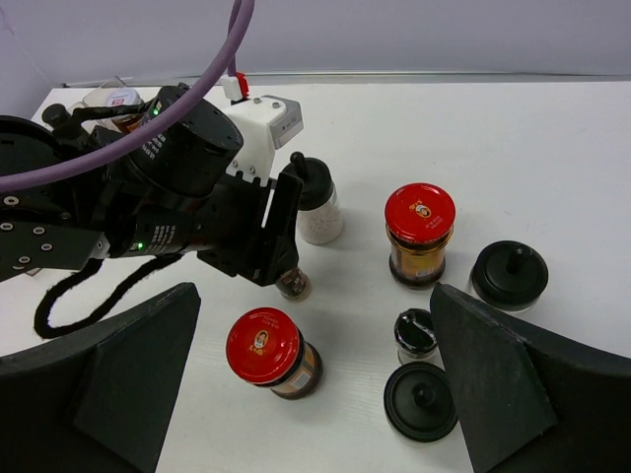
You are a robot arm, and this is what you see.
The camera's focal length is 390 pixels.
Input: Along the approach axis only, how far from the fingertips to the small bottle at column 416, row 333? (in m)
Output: roughly 0.077 metres
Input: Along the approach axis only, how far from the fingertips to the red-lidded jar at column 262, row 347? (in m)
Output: roughly 0.063 metres
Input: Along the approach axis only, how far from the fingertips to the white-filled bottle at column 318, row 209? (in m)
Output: roughly 0.238 metres
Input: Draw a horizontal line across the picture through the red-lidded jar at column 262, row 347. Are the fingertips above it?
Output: yep
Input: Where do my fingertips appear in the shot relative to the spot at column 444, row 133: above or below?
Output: below
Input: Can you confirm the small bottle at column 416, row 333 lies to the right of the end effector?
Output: yep
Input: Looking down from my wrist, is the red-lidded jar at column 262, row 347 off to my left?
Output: yep
